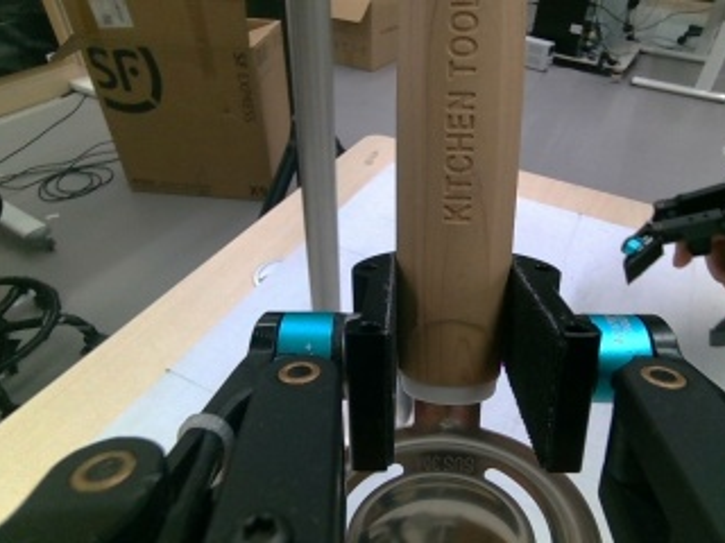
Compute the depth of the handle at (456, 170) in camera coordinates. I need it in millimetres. 82 mm
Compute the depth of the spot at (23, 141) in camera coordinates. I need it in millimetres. 2109 mm
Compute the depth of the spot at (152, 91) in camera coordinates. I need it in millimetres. 1550 mm
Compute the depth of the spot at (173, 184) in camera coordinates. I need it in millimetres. 1768 mm
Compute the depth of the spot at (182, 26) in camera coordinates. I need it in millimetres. 1401 mm
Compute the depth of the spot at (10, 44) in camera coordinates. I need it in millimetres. 2315 mm
